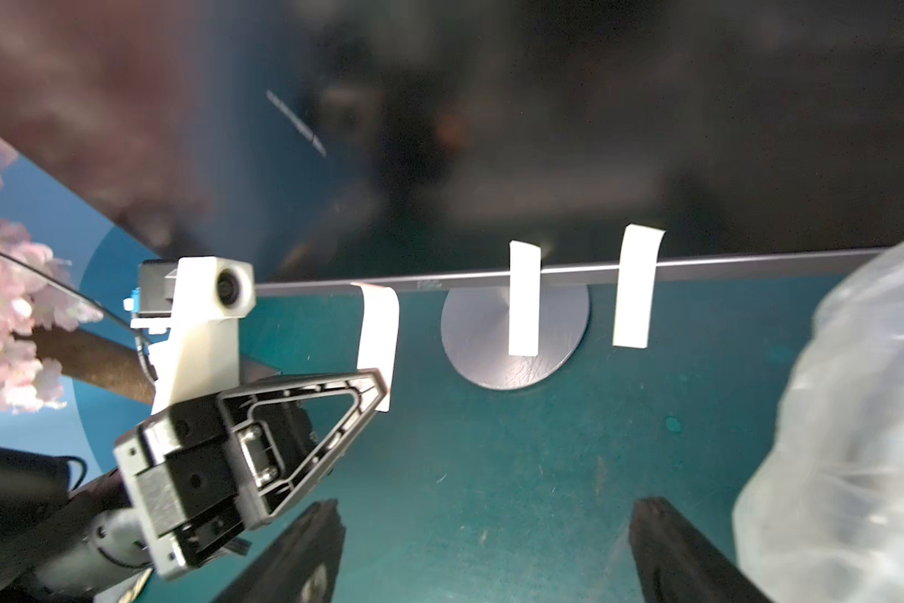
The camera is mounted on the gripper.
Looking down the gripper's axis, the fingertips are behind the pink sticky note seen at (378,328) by 125mm.
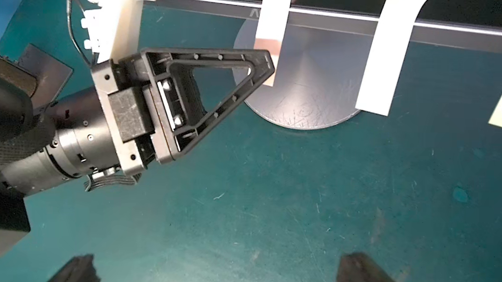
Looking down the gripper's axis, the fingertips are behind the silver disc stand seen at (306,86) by 308mm.
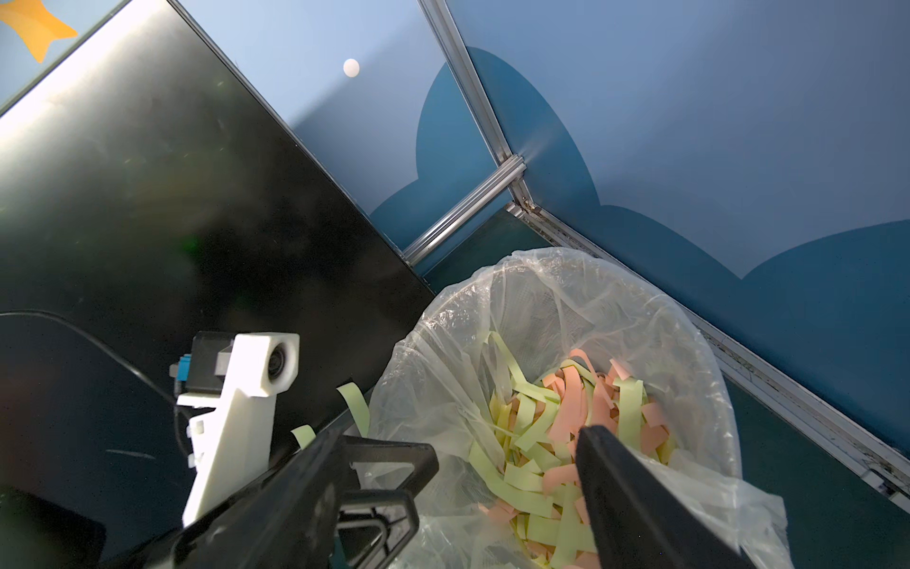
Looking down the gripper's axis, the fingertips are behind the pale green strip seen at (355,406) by 210mm.
